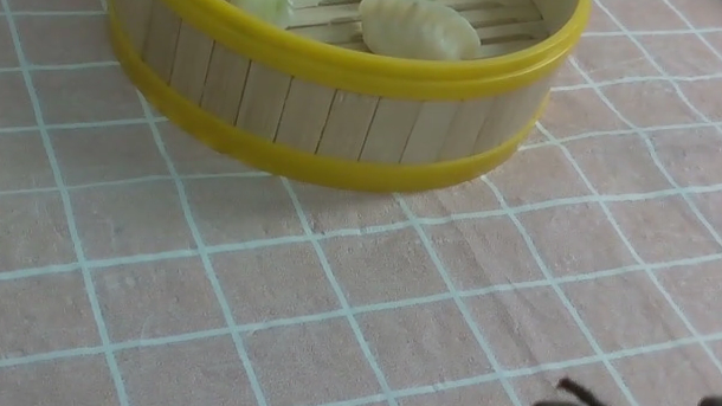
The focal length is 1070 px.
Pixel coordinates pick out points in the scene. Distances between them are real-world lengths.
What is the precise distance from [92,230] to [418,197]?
152 mm

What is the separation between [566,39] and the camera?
0.489 m

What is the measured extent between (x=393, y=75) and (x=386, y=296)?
89 mm

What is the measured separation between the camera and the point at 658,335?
1.541ft

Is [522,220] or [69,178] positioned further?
[522,220]

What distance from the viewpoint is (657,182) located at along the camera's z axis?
55.3 centimetres

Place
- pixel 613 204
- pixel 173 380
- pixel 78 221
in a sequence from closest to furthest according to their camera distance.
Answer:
pixel 173 380 < pixel 78 221 < pixel 613 204

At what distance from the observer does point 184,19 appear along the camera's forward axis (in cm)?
43.6

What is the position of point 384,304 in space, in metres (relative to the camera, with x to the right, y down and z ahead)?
(0.009, 0.041, 0.431)

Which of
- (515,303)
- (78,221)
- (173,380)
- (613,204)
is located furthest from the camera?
(613,204)

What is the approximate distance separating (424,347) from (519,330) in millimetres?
46

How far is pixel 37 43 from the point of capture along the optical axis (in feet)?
1.593

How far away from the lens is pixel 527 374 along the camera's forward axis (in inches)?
16.88

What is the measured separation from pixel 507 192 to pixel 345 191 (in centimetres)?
8.3

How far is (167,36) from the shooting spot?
44.7 cm

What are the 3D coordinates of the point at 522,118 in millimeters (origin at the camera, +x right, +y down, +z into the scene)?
(73, -39, 505)

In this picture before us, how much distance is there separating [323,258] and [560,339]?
0.333 feet

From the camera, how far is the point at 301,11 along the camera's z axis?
51.4cm

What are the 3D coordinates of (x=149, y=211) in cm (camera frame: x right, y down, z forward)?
(-8.6, 0.3, 42.8)

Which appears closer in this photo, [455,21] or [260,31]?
[260,31]

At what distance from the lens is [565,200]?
52.0 cm

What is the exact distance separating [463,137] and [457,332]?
91 mm

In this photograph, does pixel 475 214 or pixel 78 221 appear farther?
pixel 475 214
